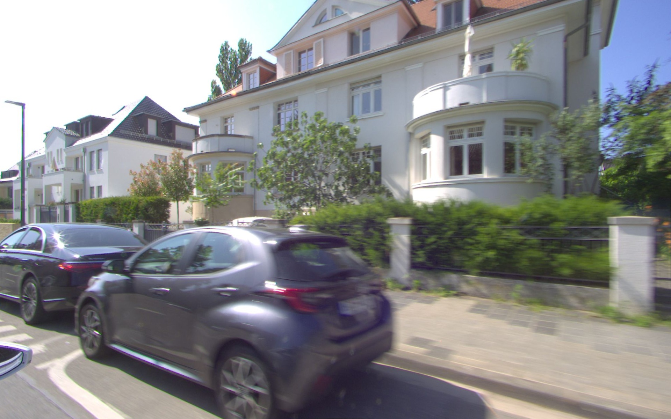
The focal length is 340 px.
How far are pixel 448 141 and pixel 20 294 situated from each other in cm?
1182

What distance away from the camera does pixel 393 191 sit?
14.7m

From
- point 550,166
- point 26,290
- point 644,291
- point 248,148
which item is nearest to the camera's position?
point 644,291

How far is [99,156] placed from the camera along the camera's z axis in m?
29.3

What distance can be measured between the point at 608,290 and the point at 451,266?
7.80 ft

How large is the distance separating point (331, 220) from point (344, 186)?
742 centimetres

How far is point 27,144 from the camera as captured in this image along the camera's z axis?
13556 mm

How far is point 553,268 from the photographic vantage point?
5652mm

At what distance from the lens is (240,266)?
4.77m

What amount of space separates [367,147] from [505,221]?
9.09 meters

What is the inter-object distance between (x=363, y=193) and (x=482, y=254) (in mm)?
9076

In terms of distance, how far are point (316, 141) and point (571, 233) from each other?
884 cm

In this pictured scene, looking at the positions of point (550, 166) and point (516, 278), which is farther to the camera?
point (550, 166)

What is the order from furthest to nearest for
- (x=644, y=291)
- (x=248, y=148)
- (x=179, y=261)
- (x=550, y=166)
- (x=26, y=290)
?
(x=248, y=148), (x=550, y=166), (x=26, y=290), (x=644, y=291), (x=179, y=261)

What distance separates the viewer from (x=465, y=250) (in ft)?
21.2

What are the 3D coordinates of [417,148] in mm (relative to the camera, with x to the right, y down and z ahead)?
(3261, -2603, 13687)

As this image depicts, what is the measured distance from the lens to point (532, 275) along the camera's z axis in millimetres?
5740

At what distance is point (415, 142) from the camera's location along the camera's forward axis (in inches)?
544

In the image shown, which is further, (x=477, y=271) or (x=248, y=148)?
(x=248, y=148)

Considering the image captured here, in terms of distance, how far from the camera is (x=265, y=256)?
2.70m

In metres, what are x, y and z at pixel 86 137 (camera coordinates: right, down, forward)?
(-23.14, -6.98, 31.87)

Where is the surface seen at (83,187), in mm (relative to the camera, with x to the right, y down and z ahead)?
(-23675, -2559, 32171)

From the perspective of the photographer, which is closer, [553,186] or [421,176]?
[553,186]
